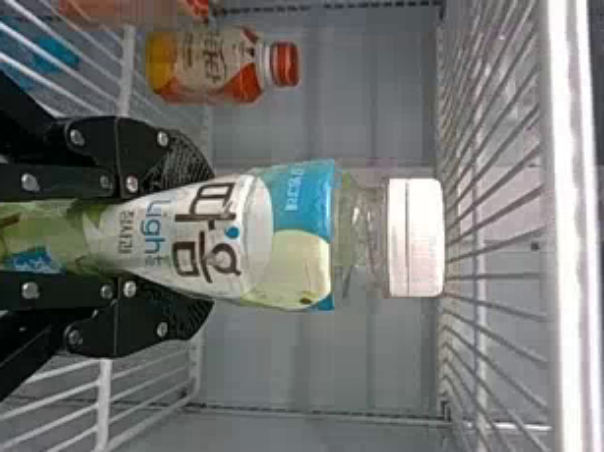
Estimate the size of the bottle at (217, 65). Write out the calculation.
True span ≈ 13.1 cm
Endpoints: (146, 65), (298, 65)
Span in pixels = 298 − 146 = 152 px
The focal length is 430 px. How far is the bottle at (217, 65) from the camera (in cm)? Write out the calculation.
Distance = focal length × true span ÷ span in pixels = 430 × 13.1 ÷ 152 = 37.1 cm
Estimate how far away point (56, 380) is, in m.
0.492
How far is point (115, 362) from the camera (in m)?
0.488
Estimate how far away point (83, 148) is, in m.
0.120
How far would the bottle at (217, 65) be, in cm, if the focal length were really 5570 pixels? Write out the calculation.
Distance = focal length × true span ÷ span in pixels = 5570 × 13.1 ÷ 152 = 480.0 cm
